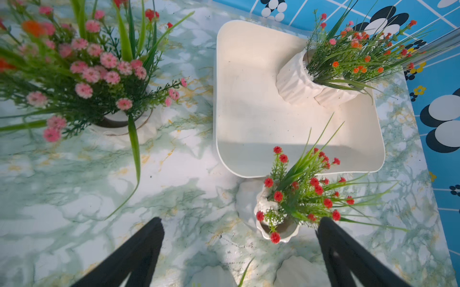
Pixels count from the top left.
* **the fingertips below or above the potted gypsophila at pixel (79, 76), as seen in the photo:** below
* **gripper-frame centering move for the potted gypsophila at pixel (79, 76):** 4.8 inches left / 2.8 inches up
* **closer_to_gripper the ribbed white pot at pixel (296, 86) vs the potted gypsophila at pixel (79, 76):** potted gypsophila
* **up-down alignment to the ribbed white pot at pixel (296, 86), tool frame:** 1.0 inches up
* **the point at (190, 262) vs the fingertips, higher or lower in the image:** lower
